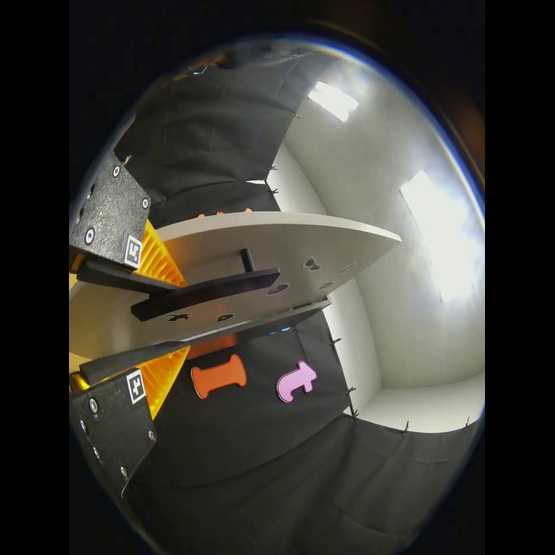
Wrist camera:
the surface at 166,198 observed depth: 82.9 centimeters.
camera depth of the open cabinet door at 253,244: 14.9 centimeters.
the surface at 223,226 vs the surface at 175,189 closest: The surface at 223,226.
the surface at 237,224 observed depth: 12.4 centimeters.
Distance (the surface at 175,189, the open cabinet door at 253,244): 111.6 centimeters.
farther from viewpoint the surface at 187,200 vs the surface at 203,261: The surface at 187,200.
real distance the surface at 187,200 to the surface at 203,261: 101.6 centimeters.
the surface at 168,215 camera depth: 80.0 centimeters.
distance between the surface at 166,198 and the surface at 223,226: 108.2 centimeters.
